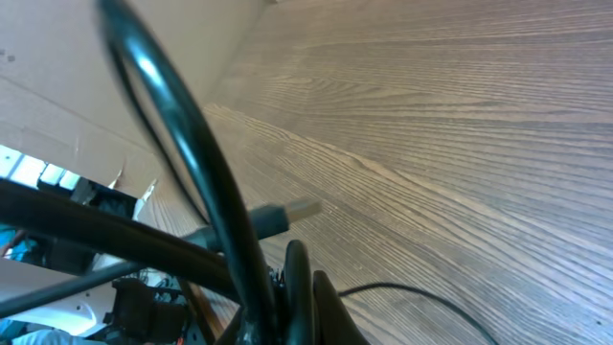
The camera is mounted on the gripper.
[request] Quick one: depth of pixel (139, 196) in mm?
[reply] 979 millimetres
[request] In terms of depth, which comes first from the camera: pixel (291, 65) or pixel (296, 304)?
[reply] pixel (296, 304)
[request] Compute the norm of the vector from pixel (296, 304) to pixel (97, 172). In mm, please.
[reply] 1017 millimetres
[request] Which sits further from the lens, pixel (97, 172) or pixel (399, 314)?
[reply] pixel (97, 172)
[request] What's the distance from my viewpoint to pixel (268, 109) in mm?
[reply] 713 millimetres
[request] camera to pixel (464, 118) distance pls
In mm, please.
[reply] 383 millimetres
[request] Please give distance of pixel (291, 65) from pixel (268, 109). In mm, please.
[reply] 121 millimetres
